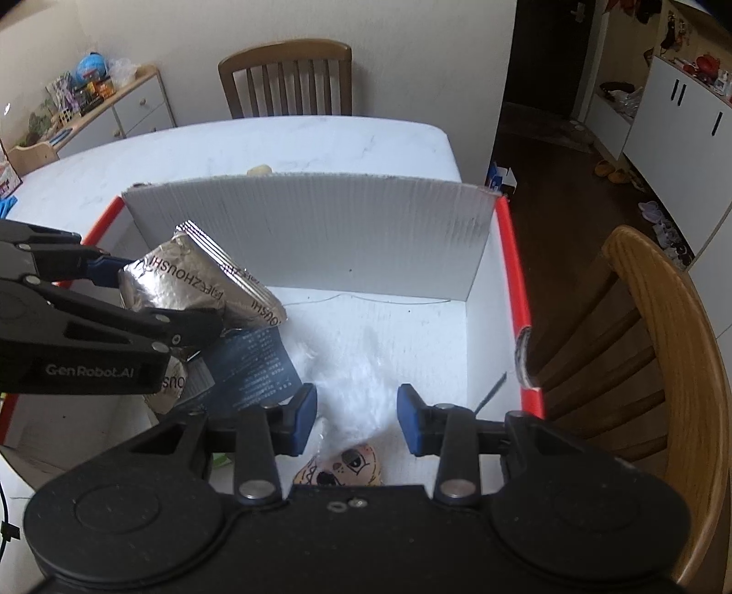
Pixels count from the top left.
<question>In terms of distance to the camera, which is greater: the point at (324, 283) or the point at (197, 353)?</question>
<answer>point at (324, 283)</answer>
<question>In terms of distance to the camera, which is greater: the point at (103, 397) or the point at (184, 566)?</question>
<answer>point at (103, 397)</answer>
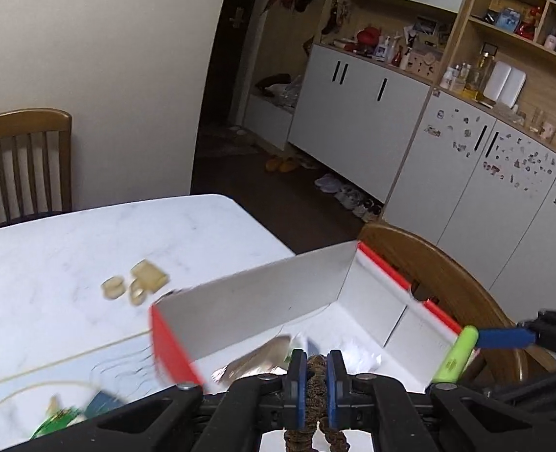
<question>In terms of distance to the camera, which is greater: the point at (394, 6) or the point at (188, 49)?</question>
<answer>point at (394, 6)</answer>
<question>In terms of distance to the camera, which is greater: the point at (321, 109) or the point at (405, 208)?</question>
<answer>point at (321, 109)</answer>
